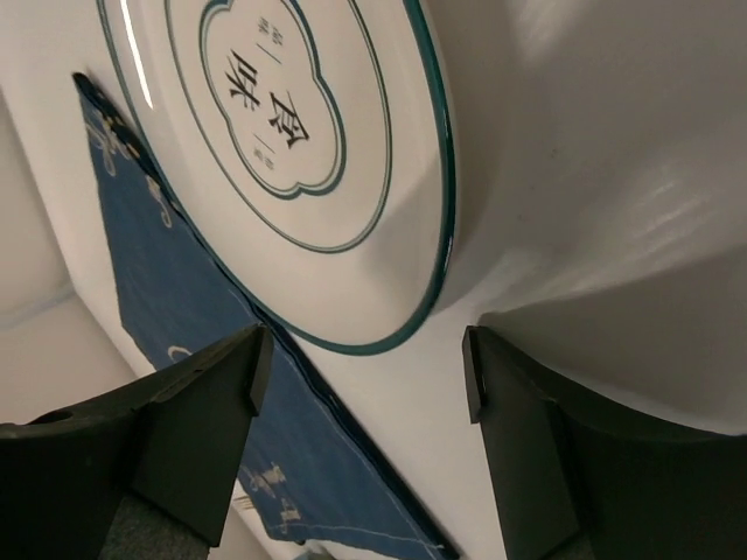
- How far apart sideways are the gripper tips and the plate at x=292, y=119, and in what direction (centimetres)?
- left 3 cm
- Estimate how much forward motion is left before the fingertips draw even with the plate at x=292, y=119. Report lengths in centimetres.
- 6 cm
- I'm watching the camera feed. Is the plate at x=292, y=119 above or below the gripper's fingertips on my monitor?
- above
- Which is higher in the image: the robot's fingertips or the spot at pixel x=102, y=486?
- the robot's fingertips
